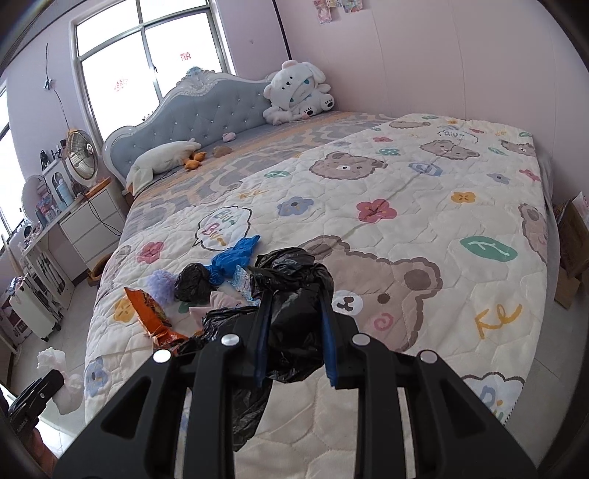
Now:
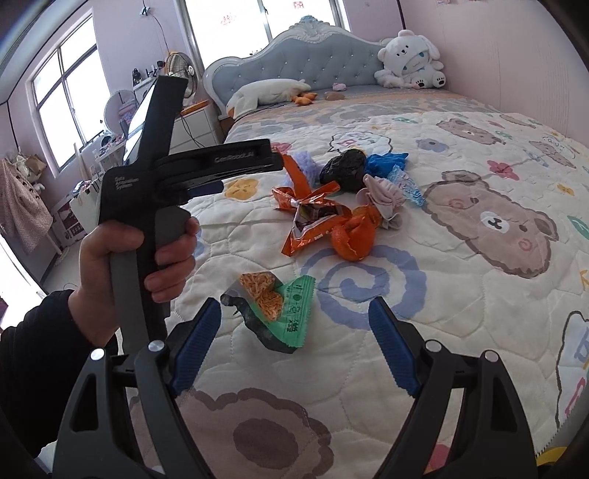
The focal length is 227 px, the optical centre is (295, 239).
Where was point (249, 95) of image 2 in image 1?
[144, 167]
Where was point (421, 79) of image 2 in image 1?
[309, 106]
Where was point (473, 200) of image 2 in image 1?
hidden
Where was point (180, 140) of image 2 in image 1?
[90, 225]
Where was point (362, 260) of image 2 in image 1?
hidden
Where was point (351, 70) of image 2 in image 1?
[239, 115]
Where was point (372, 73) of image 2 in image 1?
[260, 113]
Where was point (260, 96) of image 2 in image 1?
[154, 166]
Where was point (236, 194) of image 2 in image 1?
[121, 316]
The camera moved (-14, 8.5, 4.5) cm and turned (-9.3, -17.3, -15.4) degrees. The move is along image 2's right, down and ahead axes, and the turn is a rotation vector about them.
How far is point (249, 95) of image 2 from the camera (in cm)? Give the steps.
In image 1: (144, 167)
Lens distortion: too large to triangulate
Depth ≈ 144.9 cm
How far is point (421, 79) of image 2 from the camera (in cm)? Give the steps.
In image 1: (309, 106)
Lens distortion: too large to triangulate
Depth ≈ 137.9 cm
